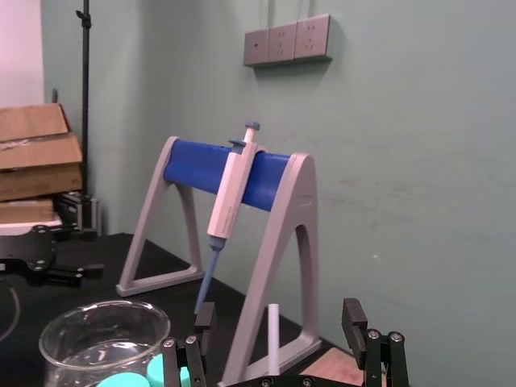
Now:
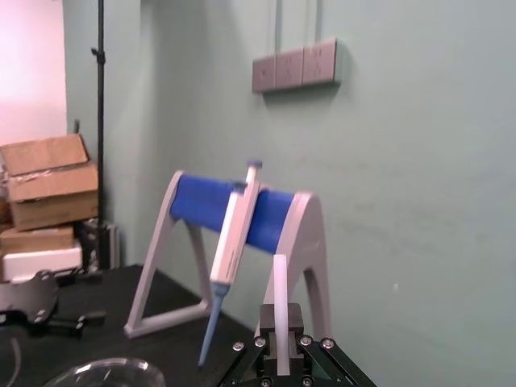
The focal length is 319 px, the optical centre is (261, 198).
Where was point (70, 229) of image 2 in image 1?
[49, 201]
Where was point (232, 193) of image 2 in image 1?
[231, 152]
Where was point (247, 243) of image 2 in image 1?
[242, 201]
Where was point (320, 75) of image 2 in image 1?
[312, 50]
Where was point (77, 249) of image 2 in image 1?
[57, 222]
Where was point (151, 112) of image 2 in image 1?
[137, 83]
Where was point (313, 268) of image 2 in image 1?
[305, 226]
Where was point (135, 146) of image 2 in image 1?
[119, 118]
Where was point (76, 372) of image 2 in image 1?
[83, 310]
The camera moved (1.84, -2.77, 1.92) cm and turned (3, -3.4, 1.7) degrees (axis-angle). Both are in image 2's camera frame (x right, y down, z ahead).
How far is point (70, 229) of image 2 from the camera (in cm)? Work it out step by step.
In image 1: (49, 201)
Lens distortion: small
Corrected for the turn = (49, 201) rotated by (-3, 3.4, -1.7) degrees = (75, 223)
Shift in y = 223 - 229 = -6 px, too small to triangulate
Depth ~ 166.9 cm
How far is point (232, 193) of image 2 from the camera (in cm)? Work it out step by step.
In image 1: (231, 152)
Lens distortion: small
Corrected for the turn = (231, 152) rotated by (-3, 3.4, -1.7) degrees = (249, 170)
Shift in y = 170 - 193 = -23 px
Pixels from centre = 170 - 198 = -28 px
Depth = (focal length * move down - pixels from centre * move ahead) / shift = (319 * (-2.77) - (-28) * 1.92) / (-23) = (-883.63 - (-53.76)) / (-23) = -829.87 / (-23) = 36.1 cm
